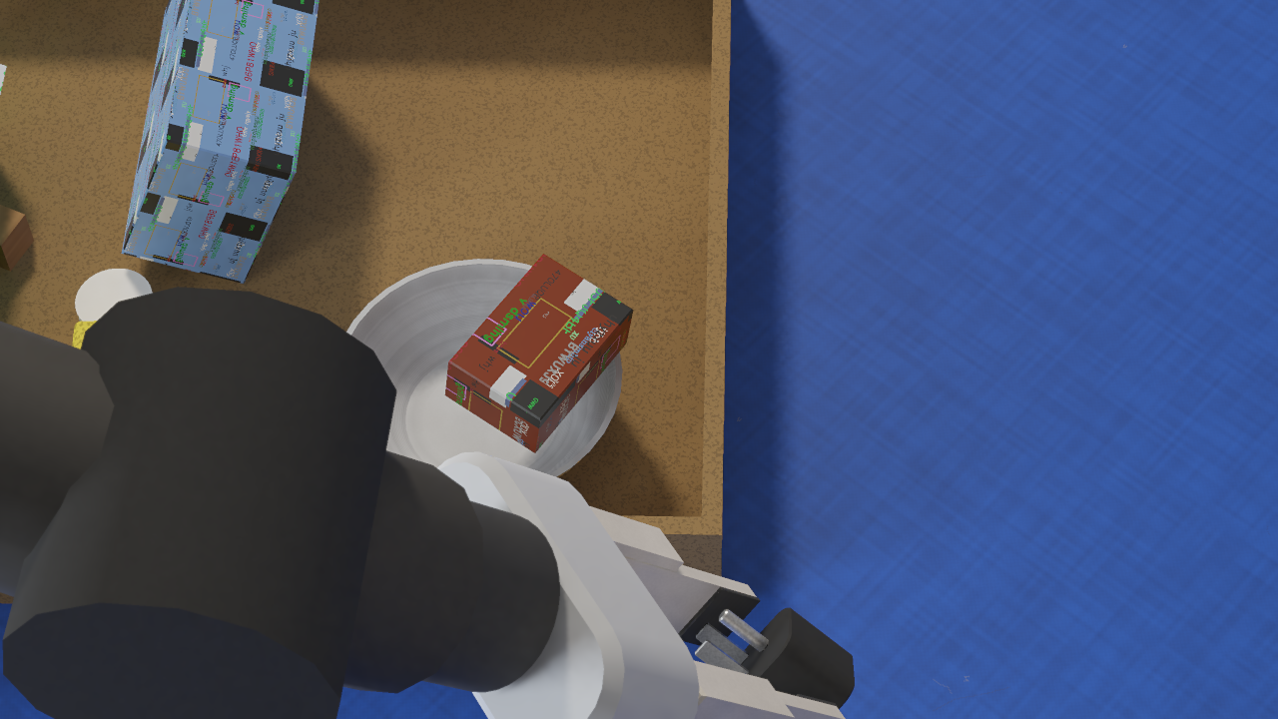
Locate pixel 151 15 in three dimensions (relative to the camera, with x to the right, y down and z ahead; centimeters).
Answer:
(-26.7, -18.9, 142.9)

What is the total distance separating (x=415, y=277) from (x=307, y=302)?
0.07 metres

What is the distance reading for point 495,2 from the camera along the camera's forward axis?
4.689ft

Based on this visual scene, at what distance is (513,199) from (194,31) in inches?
7.43

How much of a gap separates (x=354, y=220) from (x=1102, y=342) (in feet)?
1.27

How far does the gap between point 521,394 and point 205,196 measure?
197 millimetres

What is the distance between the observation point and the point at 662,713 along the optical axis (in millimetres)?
725

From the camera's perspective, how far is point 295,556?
2.031 ft

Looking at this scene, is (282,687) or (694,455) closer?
(282,687)

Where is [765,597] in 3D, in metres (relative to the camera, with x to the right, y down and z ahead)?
(0.059, 0.111, 1.219)

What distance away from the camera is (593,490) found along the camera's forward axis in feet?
4.10

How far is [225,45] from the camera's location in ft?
4.18

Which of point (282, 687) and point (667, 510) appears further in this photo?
point (667, 510)

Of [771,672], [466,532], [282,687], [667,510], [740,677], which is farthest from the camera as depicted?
[667,510]

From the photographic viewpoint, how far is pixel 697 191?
1.35 metres

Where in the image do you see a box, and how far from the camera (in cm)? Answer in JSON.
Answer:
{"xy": [538, 353], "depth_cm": 120.6}

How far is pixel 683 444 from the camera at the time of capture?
1.26m

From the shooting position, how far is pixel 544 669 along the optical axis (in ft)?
2.37
